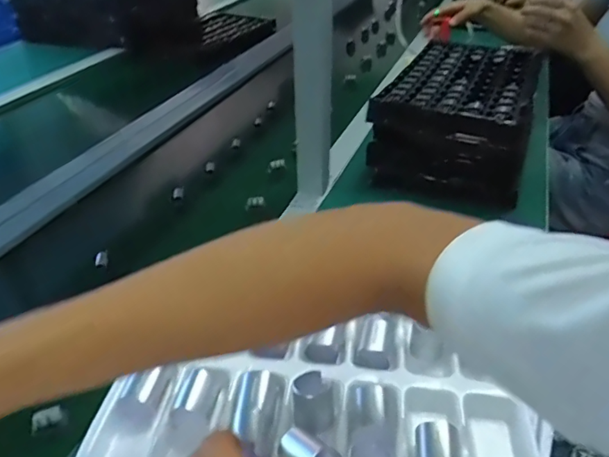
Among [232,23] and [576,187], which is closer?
[576,187]

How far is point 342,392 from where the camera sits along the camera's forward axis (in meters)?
0.403

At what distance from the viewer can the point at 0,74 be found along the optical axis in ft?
4.434

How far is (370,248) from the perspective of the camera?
313 millimetres

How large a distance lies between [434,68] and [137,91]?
2.933ft

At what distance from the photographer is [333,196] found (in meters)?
0.791

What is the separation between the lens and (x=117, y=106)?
1492 mm

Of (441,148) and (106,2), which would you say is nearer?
(441,148)

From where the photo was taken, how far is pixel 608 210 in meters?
0.973

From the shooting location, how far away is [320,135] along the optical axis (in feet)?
2.278

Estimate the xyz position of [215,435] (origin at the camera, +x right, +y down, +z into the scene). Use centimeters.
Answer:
(-5.3, 12.4, 31.1)

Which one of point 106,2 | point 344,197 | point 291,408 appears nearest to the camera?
point 291,408

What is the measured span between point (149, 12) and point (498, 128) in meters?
1.054

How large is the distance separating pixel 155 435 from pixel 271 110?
0.738 metres

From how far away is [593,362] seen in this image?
22.1 centimetres

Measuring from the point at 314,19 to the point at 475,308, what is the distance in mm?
468

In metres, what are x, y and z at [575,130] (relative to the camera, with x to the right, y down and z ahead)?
(0.592, -0.215, 1.137)

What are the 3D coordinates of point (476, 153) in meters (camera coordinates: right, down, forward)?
(0.225, -0.098, 0.681)

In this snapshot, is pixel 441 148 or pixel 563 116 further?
pixel 563 116

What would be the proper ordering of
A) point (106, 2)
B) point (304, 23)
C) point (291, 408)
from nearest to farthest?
1. point (291, 408)
2. point (304, 23)
3. point (106, 2)

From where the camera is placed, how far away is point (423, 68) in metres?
0.887

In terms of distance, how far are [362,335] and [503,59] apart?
69.1 cm

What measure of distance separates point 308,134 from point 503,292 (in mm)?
487
